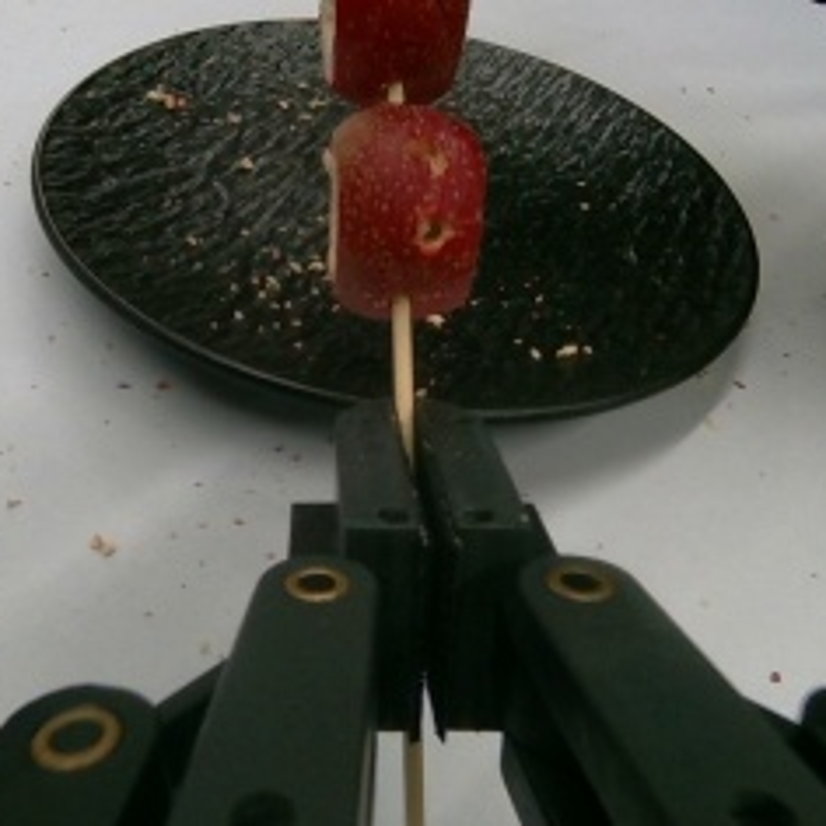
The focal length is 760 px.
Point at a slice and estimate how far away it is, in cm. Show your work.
Location: (404, 159)
Endpoints: (406, 106), (406, 295)
Size in the image = 295 − 106 = 189 px
Real size ≈ 2.4 cm
Distance = focal length × real size / size in the image = 760 × 2.4 / 189 = 9.7 cm
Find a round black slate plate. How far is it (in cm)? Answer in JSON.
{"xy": [180, 176], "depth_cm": 22.8}
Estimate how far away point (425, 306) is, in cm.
10.3
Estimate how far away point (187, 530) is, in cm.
15.8
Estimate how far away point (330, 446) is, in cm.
17.8
